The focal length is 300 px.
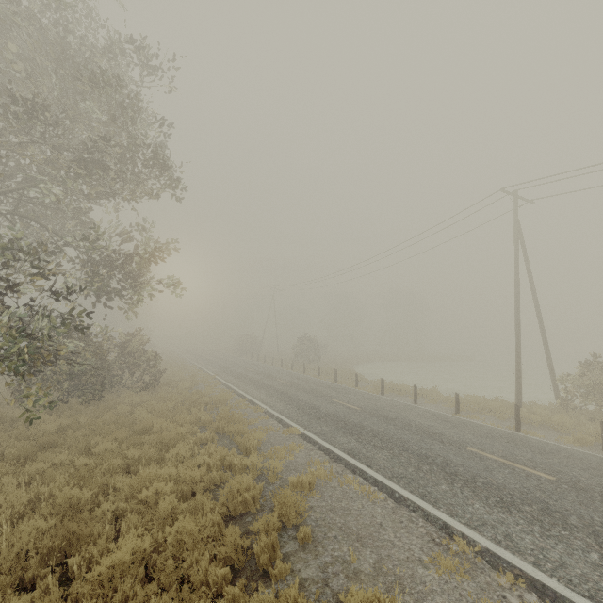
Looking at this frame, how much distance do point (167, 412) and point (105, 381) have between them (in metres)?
5.40

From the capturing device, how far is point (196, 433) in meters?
10.7

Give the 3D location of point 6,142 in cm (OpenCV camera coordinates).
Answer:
(-799, -429, 816)

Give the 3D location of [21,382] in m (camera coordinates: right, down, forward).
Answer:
(-6.56, 1.88, 7.05)

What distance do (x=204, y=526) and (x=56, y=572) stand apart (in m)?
2.25

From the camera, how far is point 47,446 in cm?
878

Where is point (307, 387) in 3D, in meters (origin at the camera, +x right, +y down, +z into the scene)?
(0.39, 5.46, 19.09)

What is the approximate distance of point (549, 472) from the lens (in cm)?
764

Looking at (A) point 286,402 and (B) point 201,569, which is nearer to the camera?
(B) point 201,569

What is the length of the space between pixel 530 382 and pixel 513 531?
3206cm

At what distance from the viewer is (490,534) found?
532cm

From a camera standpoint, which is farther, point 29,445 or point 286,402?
point 286,402

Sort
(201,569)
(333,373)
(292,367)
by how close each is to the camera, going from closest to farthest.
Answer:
(201,569)
(333,373)
(292,367)

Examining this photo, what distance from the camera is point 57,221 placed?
1262 cm

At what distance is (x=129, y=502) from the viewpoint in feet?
19.9

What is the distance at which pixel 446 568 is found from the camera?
4.70 m

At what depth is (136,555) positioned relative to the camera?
179 inches

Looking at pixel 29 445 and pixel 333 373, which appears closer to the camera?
pixel 29 445

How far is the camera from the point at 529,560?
15.5 ft

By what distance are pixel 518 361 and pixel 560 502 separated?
1185cm

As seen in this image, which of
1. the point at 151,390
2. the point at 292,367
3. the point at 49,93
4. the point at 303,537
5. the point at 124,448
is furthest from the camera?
the point at 292,367

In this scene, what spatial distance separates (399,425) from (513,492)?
4.87 meters
